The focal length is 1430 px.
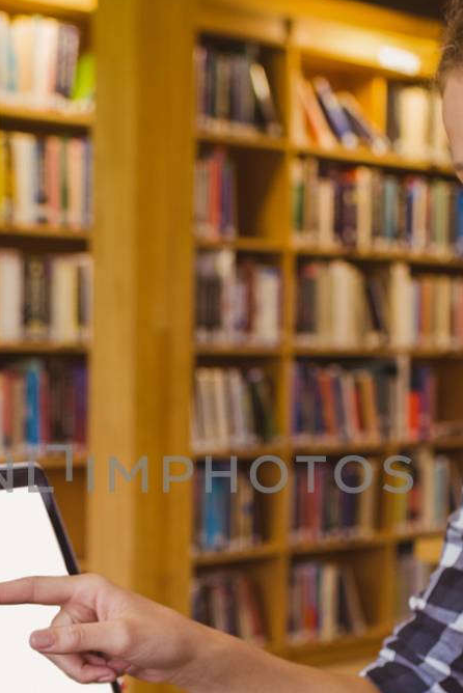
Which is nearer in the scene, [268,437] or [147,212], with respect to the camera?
[147,212]

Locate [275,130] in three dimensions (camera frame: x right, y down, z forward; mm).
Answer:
(152, -751, 5075)

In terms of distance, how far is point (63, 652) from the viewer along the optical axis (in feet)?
3.56

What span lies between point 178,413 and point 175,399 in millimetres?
35

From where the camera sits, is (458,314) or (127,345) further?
(458,314)

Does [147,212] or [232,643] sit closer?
[232,643]

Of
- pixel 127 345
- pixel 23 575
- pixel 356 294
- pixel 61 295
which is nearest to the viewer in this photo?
pixel 23 575

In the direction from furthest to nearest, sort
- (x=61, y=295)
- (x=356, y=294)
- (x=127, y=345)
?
1. (x=356, y=294)
2. (x=61, y=295)
3. (x=127, y=345)

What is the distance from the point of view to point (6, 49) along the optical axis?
441 cm

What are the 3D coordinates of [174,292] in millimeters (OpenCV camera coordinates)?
(-142, -134, 3569)

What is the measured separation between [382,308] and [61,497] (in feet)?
5.33

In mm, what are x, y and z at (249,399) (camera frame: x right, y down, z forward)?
(63, 188, 4975)

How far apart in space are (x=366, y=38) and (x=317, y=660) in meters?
2.32

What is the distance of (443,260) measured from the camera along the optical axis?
5.87m

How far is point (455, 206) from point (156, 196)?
263 cm

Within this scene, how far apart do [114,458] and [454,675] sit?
83.8 inches

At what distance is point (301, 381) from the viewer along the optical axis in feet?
17.0

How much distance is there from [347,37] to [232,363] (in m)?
1.30

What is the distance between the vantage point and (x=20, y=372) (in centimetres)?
445

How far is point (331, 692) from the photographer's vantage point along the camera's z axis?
1.33 m

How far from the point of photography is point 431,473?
5713 mm

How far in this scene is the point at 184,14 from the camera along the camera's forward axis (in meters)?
3.61

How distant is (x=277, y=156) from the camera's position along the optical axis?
5159 mm
